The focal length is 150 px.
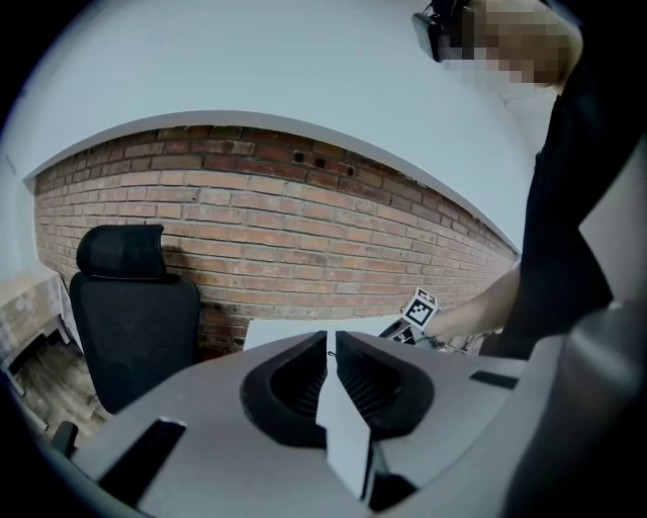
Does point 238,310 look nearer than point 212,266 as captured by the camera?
No

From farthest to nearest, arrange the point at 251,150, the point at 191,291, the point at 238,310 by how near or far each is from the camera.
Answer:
the point at 238,310 > the point at 251,150 > the point at 191,291

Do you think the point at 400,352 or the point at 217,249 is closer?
the point at 400,352

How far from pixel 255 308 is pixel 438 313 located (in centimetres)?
61.3

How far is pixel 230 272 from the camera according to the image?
50.1 cm

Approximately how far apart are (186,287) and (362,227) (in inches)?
24.97

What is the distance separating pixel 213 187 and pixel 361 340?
585 millimetres

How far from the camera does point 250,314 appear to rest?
0.560 m

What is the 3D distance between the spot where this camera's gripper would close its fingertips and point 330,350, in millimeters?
469

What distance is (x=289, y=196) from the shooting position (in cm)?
49.3

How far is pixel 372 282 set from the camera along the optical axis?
26.91 inches

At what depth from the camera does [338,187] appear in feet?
1.736

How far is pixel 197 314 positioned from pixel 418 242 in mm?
935

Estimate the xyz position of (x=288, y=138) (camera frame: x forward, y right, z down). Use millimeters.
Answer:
(433, -126, -406)

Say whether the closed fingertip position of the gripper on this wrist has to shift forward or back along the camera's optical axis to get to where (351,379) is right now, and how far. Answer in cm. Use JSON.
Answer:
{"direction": "back", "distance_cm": 2.3}

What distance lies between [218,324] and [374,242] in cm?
74.6

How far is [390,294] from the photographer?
73.8 centimetres

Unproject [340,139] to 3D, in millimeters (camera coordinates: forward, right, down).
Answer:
(388, 43, -355)

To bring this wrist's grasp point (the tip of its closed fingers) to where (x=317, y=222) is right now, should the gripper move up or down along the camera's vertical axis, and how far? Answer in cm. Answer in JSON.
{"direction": "up", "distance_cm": 18.2}

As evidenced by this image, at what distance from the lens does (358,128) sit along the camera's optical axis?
13.92 inches

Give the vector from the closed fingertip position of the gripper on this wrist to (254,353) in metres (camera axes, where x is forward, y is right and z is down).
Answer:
(-0.035, -0.049, 0.002)

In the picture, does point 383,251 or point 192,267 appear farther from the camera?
point 383,251

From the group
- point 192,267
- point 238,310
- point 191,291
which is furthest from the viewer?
point 238,310

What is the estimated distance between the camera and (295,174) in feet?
1.567

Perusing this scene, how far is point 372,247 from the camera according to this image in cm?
63.4

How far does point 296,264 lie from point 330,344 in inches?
12.72

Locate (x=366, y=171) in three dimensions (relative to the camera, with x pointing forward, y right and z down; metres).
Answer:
(0.538, 0.159, -0.336)
